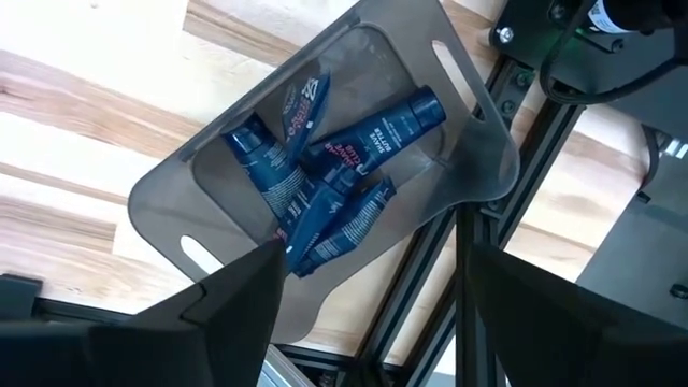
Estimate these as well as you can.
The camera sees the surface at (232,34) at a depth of 0.23 m.
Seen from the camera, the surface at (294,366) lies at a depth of 0.32 m.
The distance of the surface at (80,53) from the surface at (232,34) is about 0.10 m.
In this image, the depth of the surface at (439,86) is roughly 0.26 m.
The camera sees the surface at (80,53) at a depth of 0.22 m.
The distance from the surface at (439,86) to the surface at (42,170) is 0.29 m.
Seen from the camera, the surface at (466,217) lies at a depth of 0.24 m.
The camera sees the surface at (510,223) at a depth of 0.30 m.
